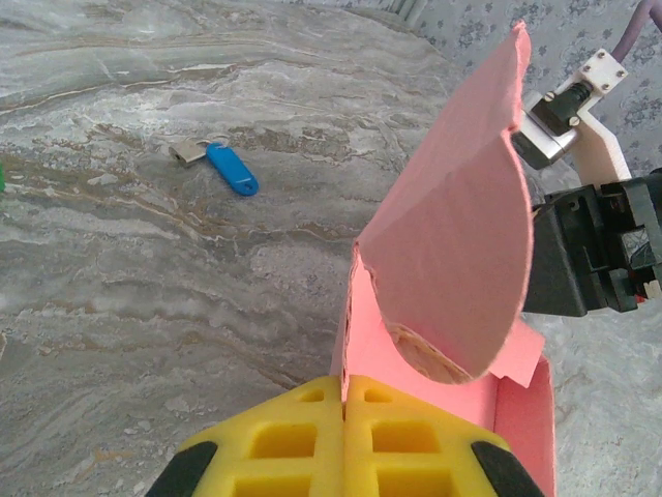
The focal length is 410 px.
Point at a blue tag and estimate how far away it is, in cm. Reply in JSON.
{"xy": [223, 159], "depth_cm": 28.8}
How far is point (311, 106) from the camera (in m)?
0.392
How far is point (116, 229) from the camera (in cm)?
22.7
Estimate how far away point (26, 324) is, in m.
0.181
